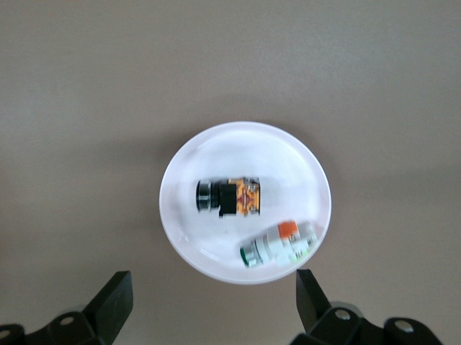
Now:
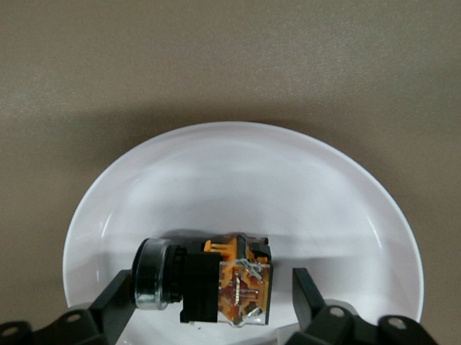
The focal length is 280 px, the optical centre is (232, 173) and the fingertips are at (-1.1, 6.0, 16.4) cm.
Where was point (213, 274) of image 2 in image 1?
[233, 191]
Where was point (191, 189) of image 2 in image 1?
[221, 155]
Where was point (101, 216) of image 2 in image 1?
[177, 171]
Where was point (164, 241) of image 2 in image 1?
[209, 180]
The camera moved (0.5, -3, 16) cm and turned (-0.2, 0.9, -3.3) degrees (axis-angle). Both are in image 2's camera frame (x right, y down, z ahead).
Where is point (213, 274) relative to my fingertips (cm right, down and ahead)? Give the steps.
In image 1: (233, 191)
Lens distortion: small
With the camera's turn undone = (233, 191) rotated by (0.2, -0.9, 3.3) degrees = (228, 190)
Shift in y = 190 - 274 = -84 px
Pixels from centre = 190 - 173 = 17 px
Depth = (focal length · move down - pixels from centre · move ahead) / shift = (280 · (-3) - 17 · 16) / (-84) = (-840 - 272) / (-84) = -1112 / (-84) = 13.2 cm
Right of the camera = (x - centre x) · depth / focal length = (213 - 232) · 13.2 / 280 = -0.9 cm
Down from the camera = (y - centre y) · depth / focal length = (274 - 173) · 13.2 / 280 = 4.8 cm
Offset = (right, down, depth) - fingertips = (-0.9, 4.8, 13.2) - (-1.1, 6.0, 16.4) = (0.2, -1.2, -3.2) cm
Is that point where the fingertips would close? maybe
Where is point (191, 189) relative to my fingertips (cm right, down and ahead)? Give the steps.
In image 1: (221, 155)
Lens distortion: small
With the camera's turn undone = (221, 155) rotated by (0.2, -0.9, 3.3) degrees = (218, 153)
Shift in y = 153 - 189 = -36 px
Pixels from centre = 153 - 173 = -20 px
Depth = (focal length · move down - pixels from centre · move ahead) / shift = (280 · (-3) - (-20) · 16) / (-36) = (-840 - (-320)) / (-36) = -520 / (-36) = 14.4 cm
Right of the camera = (x - centre x) · depth / focal length = (191 - 232) · 14.4 / 280 = -2.1 cm
Down from the camera = (y - centre y) · depth / focal length = (189 - 173) · 14.4 / 280 = 0.8 cm
Offset = (right, down, depth) - fingertips = (-2.1, 0.8, 14.4) - (-1.1, 6.0, 16.4) = (-1.0, -5.2, -2.0) cm
Is that point where the fingertips would close? no
